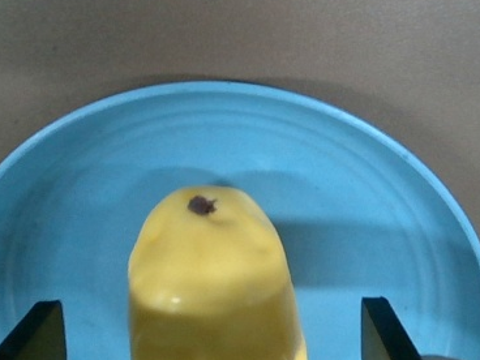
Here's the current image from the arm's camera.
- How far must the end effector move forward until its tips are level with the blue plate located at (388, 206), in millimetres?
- Close to 16 mm.
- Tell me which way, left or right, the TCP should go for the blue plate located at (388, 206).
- The answer is right.
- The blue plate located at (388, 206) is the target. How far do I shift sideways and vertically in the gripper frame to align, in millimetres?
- Move 60 mm right and 31 mm up.
